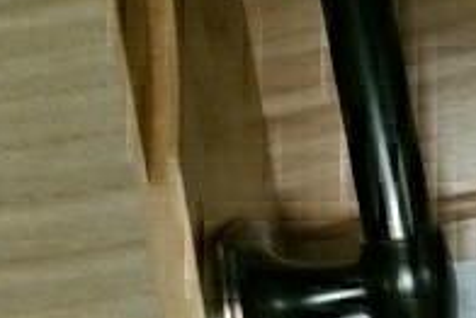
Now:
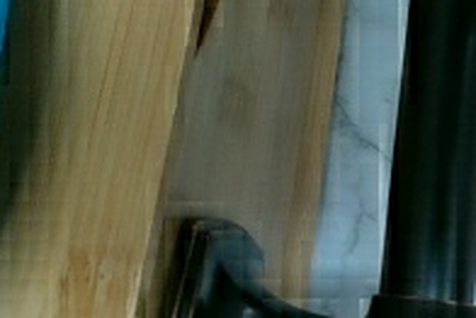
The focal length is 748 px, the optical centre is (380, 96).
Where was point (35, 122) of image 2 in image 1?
out of view
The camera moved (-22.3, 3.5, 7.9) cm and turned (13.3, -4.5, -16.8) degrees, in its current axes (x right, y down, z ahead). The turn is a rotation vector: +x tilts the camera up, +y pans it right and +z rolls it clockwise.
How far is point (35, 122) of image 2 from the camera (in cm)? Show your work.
In image 1: out of view, so can't triangulate
Estimated depth ≈ 13.4 cm
